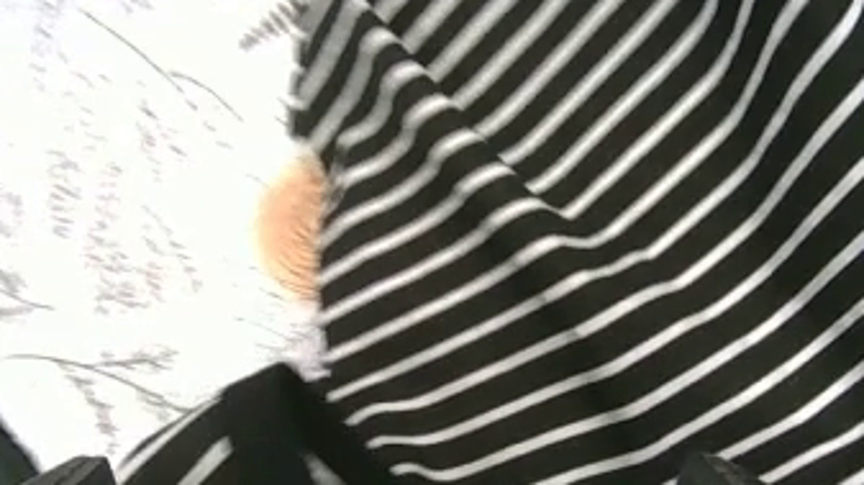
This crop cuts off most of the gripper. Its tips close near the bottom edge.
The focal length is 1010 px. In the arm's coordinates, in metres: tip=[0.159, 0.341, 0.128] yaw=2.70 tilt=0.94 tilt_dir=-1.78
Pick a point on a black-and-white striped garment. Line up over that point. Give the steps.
Black-and-white striped garment: at (737, 111)
Going straight down, the gripper lands at: (501, 452)
Gap right in the picture: about 0.049 m
Gap up in the picture: about 0.070 m
Picture right, in the arm's axes = (cos(yaw), sin(yaw)) = (cos(2.70), sin(2.70)) = (-0.904, 0.427)
Picture up, in the arm's axes = (-sin(yaw), cos(yaw)) = (-0.427, -0.904)
Move = gap right * picture right + gap up * picture up = 0.049 * (-0.904, 0.427) + 0.070 * (-0.427, -0.904) = (-0.074, -0.042) m
Goal = tip + move = (0.159, 0.341) + (-0.074, -0.042) = (0.085, 0.299) m
Length of the move = sqrt((-0.074)^2 + (-0.042)^2) = 0.085 m
Already lined up (within 0.02 m)? 0.085 >= 0.02, so no
